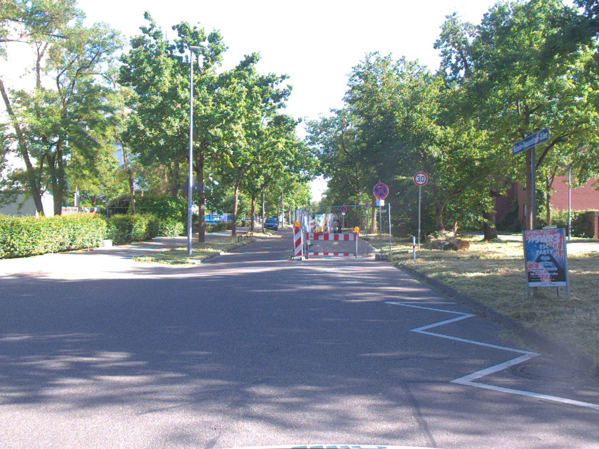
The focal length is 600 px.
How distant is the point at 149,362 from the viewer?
6.75 metres

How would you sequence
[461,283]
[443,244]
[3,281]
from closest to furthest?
1. [461,283]
2. [3,281]
3. [443,244]

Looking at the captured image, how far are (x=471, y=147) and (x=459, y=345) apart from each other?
78.6 ft

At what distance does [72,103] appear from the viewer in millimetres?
40144

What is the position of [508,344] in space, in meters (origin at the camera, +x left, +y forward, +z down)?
(-2.63, 7.57, 1.43)

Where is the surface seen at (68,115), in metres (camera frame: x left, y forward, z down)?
(13.47, 35.44, -6.04)

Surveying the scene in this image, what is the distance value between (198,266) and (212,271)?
2.48 metres

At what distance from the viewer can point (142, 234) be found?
122 feet

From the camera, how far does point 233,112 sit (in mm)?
29811

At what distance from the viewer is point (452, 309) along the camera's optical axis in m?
10.5

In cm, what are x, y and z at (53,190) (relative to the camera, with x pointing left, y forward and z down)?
(1617, 3993, -215)

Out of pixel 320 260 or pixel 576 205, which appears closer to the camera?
pixel 320 260

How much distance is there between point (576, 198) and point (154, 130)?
3781cm

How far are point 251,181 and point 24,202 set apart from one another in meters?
18.4

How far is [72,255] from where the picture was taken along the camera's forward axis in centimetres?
2542

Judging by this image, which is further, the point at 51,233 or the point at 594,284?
the point at 51,233

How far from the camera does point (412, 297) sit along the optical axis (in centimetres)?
1211

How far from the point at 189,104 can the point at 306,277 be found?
15.9 m

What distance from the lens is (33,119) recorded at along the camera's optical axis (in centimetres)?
3218

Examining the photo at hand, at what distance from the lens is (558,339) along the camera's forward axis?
720 cm

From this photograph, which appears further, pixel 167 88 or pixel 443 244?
pixel 167 88

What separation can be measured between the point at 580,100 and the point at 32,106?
26.9 m

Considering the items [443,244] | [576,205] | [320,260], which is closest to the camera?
[320,260]
